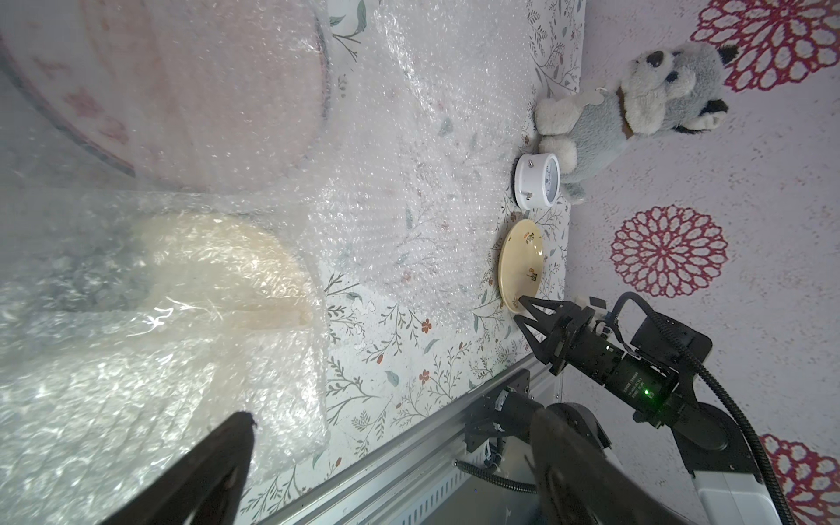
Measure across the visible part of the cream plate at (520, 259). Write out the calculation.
Real size ≈ 15.0 cm
Opposite edges: (520, 220), (520, 313)
Size in the image = 313 - 220 = 93 px
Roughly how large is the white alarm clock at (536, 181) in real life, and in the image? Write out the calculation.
Real size ≈ 8.0 cm
Opposite edges: (535, 154), (537, 207)
Size in the image = √((537 - 535)² + (207 - 154)²) = 53 px
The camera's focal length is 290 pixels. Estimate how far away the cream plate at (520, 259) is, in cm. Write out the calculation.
Depth = focal length · real size / size in the image = 290 · 15.0 / 93 = 46.8 cm
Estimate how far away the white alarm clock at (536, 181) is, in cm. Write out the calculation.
Depth = focal length · real size / size in the image = 290 · 8.0 / 53 = 43.8 cm
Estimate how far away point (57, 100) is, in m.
0.152
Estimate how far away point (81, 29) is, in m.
0.155
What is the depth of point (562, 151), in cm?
47.7
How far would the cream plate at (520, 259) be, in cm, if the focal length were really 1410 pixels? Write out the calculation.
Depth = focal length · real size / size in the image = 1410 · 15.0 / 93 = 227.4 cm
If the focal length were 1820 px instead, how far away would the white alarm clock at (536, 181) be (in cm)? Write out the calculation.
Depth = focal length · real size / size in the image = 1820 · 8.0 / 53 = 274.7 cm
